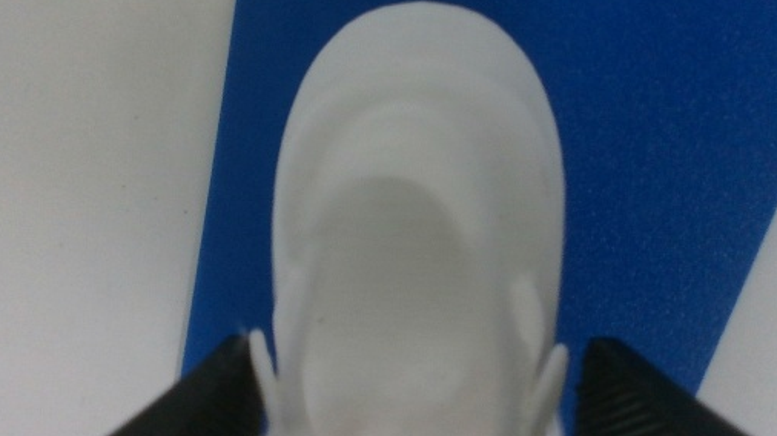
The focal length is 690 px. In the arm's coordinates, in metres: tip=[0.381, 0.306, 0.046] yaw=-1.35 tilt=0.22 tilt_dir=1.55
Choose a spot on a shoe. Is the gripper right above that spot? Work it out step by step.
Shoe: at (415, 237)
Going straight down, the gripper lands at: (433, 334)
Error right in the image ≈ -0.004 m
Error up in the image ≈ 0.018 m
Image right, in the arm's axes = (cos(yaw), sin(yaw)) = (cos(-1.35), sin(-1.35)) = (0.219, -0.976)
Image up, in the arm's axes = (-sin(yaw), cos(yaw)) = (0.976, 0.219)
Move = error right × image right + error up × image up = -0.004 × (0.219, -0.976) + 0.018 × (0.976, 0.219) = (0.017, 0.008) m
Goal = tip + move = (0.381, 0.306) + (0.017, 0.008) = (0.398, 0.314) m
Distance to move = √(0.017² + 0.008²) = 0.019 m
Lined up (within 0.02 m)? 0.019 < 0.02, so yes
